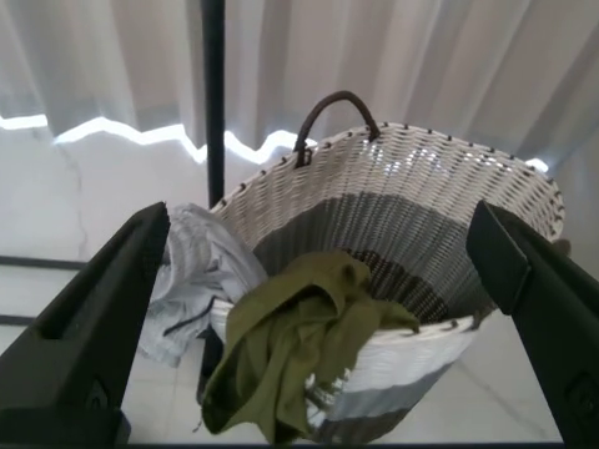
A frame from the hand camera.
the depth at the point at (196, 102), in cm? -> approximately 115 cm
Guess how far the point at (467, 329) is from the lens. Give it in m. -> approximately 0.39 m
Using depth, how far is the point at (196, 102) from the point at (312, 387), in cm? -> approximately 100 cm
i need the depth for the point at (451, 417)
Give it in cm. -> approximately 79 cm
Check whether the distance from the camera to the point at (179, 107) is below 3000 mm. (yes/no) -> yes
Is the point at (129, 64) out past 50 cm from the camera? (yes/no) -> yes
